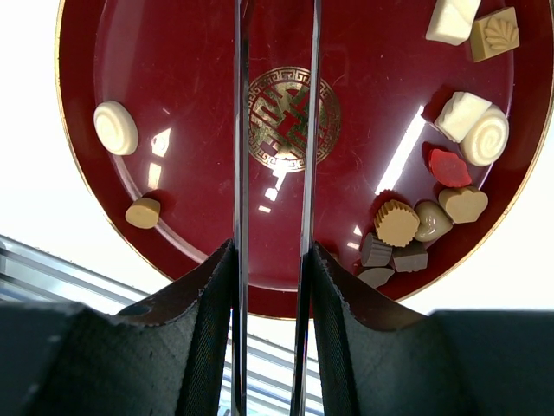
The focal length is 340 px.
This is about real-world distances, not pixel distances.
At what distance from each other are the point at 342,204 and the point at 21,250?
11.55 inches

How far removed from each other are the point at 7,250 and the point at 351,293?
35.0 cm

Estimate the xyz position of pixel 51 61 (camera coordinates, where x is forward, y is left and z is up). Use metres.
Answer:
(0.238, 0.161, 0.104)

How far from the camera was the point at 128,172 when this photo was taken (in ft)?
0.851

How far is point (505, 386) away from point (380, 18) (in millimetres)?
217

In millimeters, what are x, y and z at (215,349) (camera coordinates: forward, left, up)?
(99, 18, -41)

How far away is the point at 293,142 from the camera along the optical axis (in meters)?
0.236

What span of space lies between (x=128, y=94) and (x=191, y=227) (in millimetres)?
108

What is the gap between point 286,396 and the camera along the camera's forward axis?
0.340 meters

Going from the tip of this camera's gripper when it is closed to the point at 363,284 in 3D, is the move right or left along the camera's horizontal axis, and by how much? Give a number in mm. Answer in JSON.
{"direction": "right", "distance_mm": 27}

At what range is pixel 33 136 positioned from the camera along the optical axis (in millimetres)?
262

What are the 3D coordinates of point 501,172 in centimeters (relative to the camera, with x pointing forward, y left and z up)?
(21.6, -14.3, 2.2)

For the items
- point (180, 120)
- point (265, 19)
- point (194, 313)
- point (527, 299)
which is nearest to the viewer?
point (194, 313)

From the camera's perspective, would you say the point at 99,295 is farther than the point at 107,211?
Yes

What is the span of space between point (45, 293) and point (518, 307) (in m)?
0.423

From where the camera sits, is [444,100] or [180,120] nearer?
[444,100]

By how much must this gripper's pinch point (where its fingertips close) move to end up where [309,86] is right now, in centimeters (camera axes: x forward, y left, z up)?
(6.9, -2.3, 9.6)

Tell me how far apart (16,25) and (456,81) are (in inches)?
11.60

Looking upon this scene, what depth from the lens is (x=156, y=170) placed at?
25.6cm

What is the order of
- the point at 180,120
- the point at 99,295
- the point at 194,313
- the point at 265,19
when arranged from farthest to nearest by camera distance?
1. the point at 99,295
2. the point at 180,120
3. the point at 265,19
4. the point at 194,313

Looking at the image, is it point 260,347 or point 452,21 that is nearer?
point 452,21

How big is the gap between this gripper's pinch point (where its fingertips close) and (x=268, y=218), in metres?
0.113

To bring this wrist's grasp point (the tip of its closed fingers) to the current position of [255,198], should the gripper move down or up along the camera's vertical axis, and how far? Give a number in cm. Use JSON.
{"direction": "up", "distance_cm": 2.5}

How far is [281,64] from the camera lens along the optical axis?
21.7 cm

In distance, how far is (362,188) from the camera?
242 mm

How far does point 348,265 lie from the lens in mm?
268

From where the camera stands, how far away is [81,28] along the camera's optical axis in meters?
0.211
